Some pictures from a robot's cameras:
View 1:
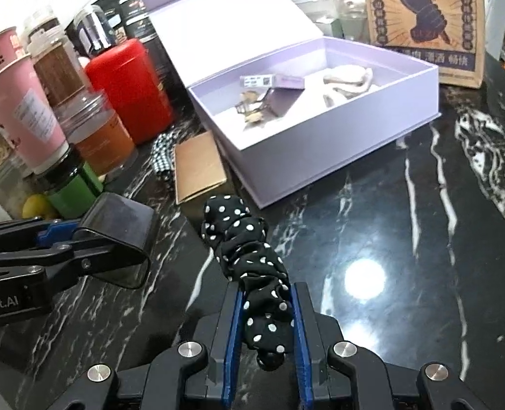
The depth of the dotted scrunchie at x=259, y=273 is 5 in.
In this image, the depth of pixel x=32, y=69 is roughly 10 in.
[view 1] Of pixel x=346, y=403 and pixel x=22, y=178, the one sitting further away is pixel x=22, y=178.
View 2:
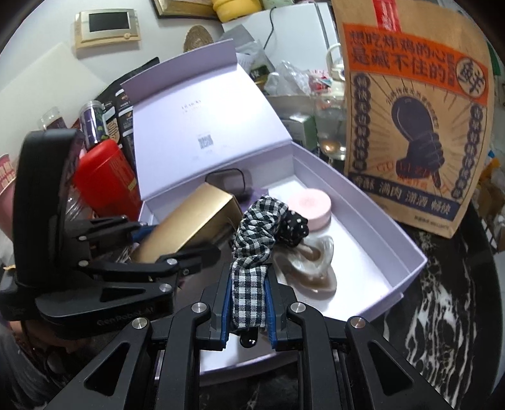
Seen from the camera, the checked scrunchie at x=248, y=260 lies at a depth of 4 in.
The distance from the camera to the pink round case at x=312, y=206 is 8 in.
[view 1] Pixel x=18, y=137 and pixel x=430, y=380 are 16 in apart.
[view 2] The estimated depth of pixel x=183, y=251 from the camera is 5 in.
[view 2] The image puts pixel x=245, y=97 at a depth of 11 in.
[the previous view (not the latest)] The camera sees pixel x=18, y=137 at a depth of 10 in.
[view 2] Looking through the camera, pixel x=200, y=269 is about 5 in away.
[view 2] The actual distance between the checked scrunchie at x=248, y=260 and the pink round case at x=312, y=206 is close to 5 in.
